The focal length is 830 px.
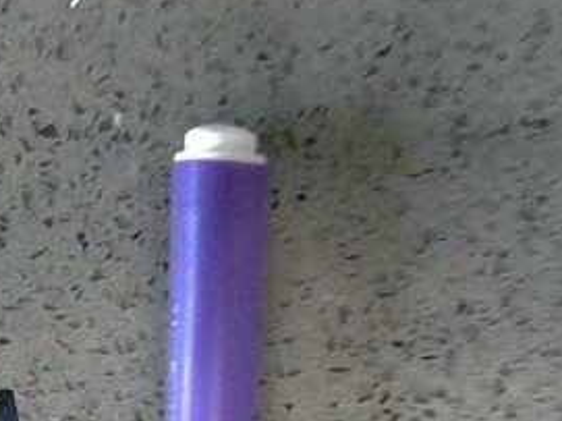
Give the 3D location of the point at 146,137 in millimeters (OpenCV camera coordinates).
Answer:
(-23, -12, 142)

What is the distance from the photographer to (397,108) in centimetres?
14.1

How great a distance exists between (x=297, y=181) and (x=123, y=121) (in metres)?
0.032

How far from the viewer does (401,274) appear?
141 millimetres

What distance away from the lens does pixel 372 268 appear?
141 millimetres

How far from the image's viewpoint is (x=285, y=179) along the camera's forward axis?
0.462ft

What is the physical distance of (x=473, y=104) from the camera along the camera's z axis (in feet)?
0.461

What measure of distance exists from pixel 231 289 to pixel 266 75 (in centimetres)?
3.7

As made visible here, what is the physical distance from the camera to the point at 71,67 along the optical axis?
14.3 cm

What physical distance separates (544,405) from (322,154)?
5.7 centimetres

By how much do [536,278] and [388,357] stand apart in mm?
28

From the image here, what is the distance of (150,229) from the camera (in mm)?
142

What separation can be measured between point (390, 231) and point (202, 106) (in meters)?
0.038

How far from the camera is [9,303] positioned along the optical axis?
14.3 centimetres

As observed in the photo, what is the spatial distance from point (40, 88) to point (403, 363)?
0.078 m

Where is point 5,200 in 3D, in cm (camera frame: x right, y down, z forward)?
(-4.8, -0.2, 14.3)

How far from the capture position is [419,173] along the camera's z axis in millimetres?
141

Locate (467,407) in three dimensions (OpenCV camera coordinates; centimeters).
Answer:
(3.2, 3.4, 14.1)
